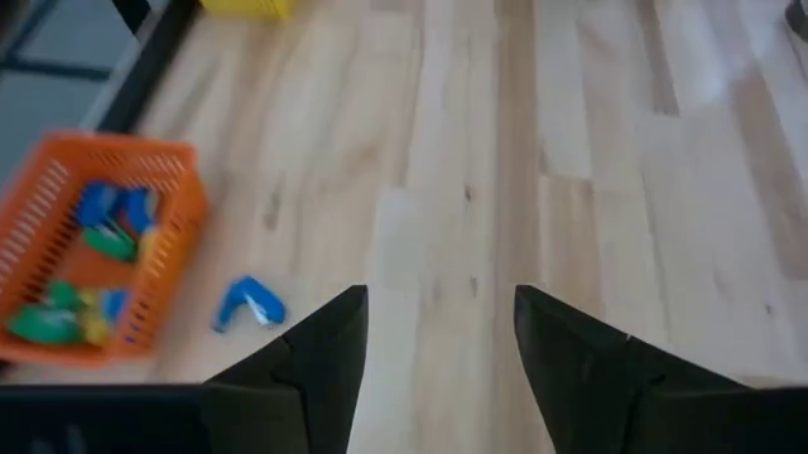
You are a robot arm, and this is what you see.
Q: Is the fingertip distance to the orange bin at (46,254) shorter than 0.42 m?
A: Yes
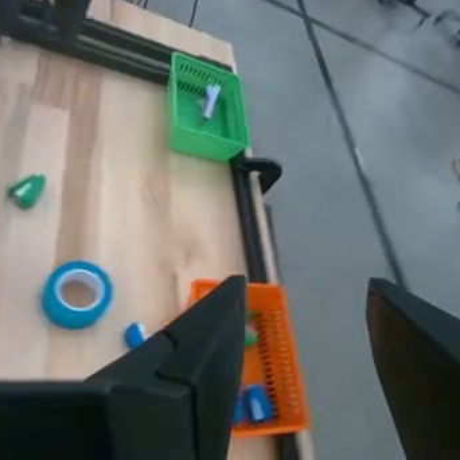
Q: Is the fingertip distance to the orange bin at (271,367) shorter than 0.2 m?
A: No
